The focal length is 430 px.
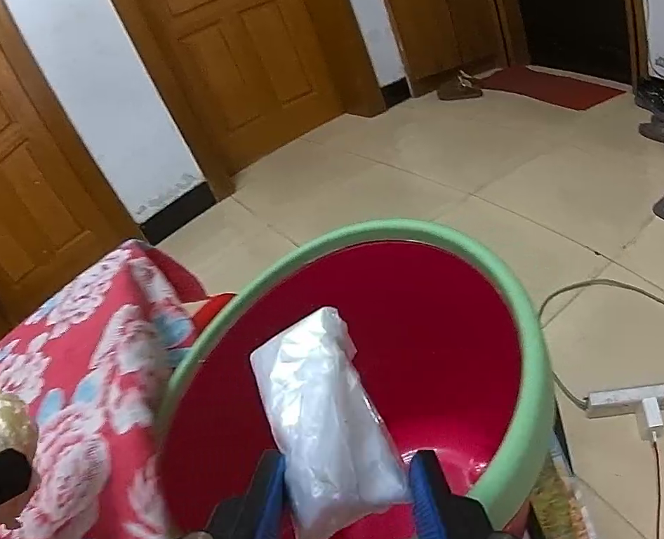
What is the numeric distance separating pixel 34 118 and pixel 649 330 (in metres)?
2.214

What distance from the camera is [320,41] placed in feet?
6.769

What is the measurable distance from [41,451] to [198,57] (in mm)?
1979

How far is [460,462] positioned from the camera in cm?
37.9

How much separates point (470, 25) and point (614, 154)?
1.336 meters

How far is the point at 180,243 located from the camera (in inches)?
68.04

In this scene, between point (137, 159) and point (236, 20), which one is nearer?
point (137, 159)

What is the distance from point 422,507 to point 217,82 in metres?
2.127

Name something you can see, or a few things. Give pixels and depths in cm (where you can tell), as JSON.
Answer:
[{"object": "power strip", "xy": [633, 396], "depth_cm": 57.6}, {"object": "clear plastic bag wad", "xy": [331, 420]}]

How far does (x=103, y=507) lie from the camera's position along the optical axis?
170 mm

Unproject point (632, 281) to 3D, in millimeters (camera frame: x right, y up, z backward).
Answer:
(680, 5, -814)

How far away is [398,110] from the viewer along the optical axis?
2097mm

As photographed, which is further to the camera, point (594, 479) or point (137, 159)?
point (137, 159)

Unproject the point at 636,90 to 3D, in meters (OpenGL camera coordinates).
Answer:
(1.433, 0.965, -1.587)

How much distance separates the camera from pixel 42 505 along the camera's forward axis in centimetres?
18.5

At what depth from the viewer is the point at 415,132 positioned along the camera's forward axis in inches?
70.93

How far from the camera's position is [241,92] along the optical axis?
197.9 centimetres

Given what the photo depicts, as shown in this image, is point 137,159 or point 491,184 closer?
point 491,184
